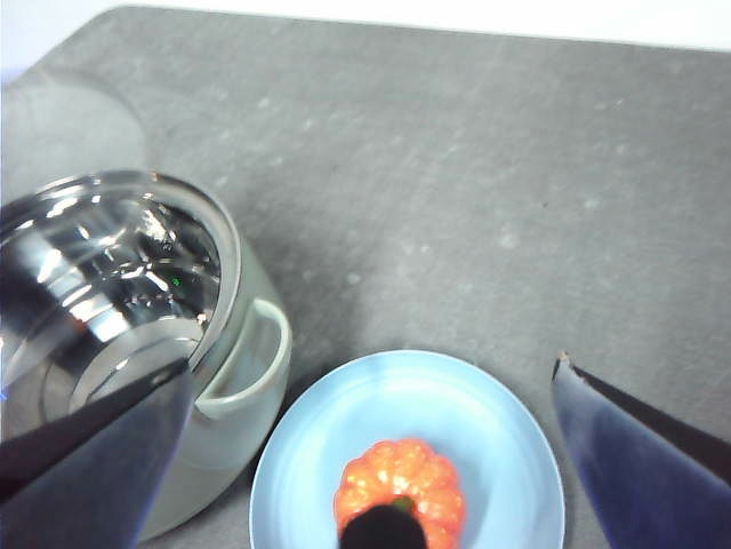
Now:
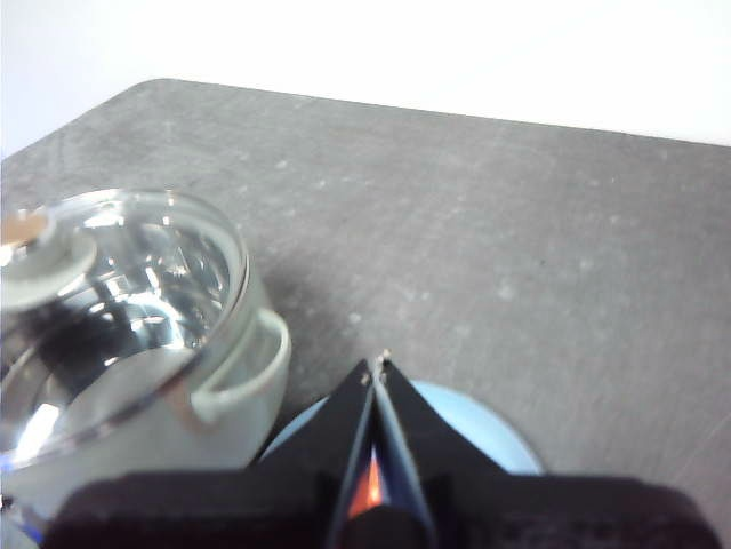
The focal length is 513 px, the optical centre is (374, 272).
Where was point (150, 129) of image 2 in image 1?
[119, 70]
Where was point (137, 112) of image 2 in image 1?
[103, 49]
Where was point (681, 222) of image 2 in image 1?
[692, 149]
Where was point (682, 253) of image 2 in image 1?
[692, 185]
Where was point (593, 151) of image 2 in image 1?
[599, 68]
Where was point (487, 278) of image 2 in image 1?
[487, 226]
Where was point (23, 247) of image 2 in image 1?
out of view
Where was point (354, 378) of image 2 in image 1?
on the gripper
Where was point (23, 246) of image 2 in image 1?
out of view
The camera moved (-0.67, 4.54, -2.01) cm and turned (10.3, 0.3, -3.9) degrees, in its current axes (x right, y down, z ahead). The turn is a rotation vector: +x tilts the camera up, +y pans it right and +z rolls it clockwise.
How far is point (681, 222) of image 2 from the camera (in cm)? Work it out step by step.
Same point in image 1: (692, 149)
Lens distortion: small
Without the rotation = (692, 149) rotated by (-10.3, -0.3, 3.9) degrees = (686, 265)
Disparity in y = 265 - 222 = 43 px
Pixels from centre = 265 - 272 = -7 px
Depth = (focal length * move down - pixels from centre * move ahead) / disparity = (513 * 4.54 - (-7) * (-2.01)) / 43 = (2329.02 - 14.07) / 43 = 2314.95 / 43 = 53.8 cm
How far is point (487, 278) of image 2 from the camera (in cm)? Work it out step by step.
Same point in image 1: (487, 226)
Lens distortion: small
Without the rotation = (487, 226) rotated by (-10.3, -0.3, 3.9) degrees = (484, 326)
Disparity in y = 326 - 278 = 48 px
Pixels from centre = 326 - 272 = 54 px
Depth = (focal length * move down - pixels from centre * move ahead) / disparity = (513 * 4.54 - 54 * (-2.01)) / 48 = (2329.02 - (-108.54)) / 48 = 2437.56 / 48 = 50.8 cm
